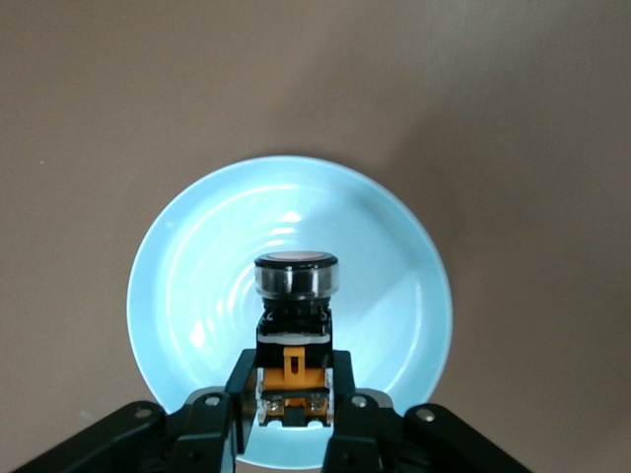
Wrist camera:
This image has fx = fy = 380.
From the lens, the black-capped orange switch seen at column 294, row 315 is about 145 mm away.
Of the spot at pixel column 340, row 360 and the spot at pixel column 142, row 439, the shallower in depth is the spot at pixel column 142, row 439.
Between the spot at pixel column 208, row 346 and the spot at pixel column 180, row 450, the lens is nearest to the spot at pixel column 180, row 450.
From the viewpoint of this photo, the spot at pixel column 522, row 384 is 238 mm away.
